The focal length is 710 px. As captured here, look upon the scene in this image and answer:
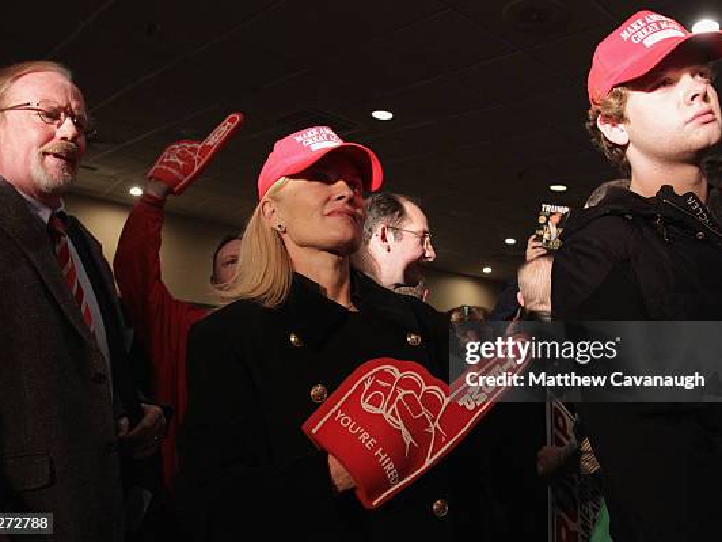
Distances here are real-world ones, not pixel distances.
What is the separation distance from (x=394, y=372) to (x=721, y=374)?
531 millimetres

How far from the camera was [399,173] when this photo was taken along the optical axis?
783 cm

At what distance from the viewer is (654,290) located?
3.69 ft

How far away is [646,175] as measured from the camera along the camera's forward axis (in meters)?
1.32

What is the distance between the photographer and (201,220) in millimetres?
10705

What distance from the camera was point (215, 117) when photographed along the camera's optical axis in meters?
6.24

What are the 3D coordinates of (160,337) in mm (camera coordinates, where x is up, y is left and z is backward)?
(-210, 630, -2245)

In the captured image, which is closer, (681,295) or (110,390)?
(681,295)

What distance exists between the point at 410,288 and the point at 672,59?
1529mm

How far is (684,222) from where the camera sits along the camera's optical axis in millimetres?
1182

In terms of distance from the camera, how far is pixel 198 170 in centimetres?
236

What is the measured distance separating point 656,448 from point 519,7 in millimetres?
3781

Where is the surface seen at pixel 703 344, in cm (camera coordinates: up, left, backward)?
(-11, -53, -109)

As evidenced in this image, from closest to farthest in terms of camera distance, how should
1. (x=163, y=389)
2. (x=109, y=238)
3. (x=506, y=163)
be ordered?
1. (x=163, y=389)
2. (x=506, y=163)
3. (x=109, y=238)

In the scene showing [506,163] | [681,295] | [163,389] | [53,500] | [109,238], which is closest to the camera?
[681,295]

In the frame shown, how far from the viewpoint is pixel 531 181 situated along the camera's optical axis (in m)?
8.06

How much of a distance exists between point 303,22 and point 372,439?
3.85 meters

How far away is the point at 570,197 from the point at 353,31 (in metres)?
4.81

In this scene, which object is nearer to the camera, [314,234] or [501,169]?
[314,234]

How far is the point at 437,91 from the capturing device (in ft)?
18.3

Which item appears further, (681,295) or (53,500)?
(53,500)

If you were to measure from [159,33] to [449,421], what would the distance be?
4.22m

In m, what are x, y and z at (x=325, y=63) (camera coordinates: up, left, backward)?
(1.50, 0.26, -5.12)
